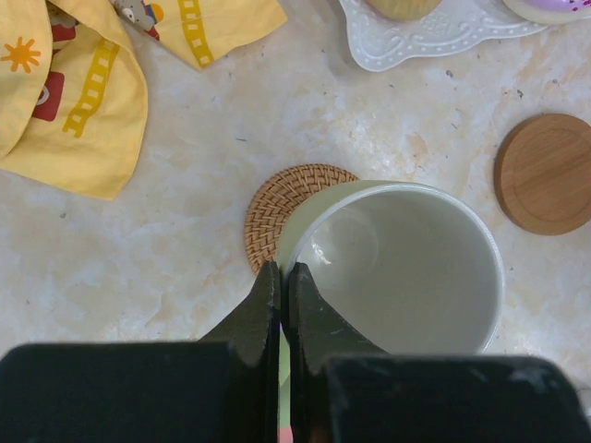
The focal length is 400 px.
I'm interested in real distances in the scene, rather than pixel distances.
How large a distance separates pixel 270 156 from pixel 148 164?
0.271 feet

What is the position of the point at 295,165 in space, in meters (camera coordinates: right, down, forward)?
(0.000, -0.039, 0.277)

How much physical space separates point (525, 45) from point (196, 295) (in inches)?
11.82

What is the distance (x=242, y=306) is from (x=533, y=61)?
1.004 ft

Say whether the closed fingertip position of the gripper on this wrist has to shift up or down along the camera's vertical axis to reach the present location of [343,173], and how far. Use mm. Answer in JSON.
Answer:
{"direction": "up", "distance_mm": 53}

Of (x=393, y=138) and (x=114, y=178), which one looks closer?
(x=114, y=178)

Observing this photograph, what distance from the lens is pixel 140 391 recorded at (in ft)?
0.102

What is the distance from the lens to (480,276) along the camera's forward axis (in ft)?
0.494

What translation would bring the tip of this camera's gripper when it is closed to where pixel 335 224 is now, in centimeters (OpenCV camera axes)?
(2.7, -1.7, 8.6)

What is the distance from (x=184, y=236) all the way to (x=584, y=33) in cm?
33.0

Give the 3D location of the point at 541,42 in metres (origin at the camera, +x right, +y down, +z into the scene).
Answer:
(0.182, -0.132, 0.295)

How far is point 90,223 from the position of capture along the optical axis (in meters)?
0.265

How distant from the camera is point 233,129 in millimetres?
272

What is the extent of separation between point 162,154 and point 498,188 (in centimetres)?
24.2

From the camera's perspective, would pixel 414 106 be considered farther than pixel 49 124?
Yes

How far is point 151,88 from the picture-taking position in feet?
0.862

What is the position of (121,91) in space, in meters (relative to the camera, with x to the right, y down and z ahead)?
(-0.112, -0.083, 0.253)

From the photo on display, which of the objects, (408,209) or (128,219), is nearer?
(408,209)

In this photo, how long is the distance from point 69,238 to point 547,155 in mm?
345

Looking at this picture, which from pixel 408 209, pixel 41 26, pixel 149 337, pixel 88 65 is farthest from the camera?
pixel 149 337

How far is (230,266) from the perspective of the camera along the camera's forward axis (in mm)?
279

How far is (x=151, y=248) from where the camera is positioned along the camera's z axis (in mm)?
271

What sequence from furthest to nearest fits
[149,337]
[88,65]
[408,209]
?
[149,337], [88,65], [408,209]

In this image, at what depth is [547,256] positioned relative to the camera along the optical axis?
1.015ft

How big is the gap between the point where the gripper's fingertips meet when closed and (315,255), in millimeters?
93

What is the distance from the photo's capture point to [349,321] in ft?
0.692

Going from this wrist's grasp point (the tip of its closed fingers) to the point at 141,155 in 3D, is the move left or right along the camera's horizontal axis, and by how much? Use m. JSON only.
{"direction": "left", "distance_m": 0.100}
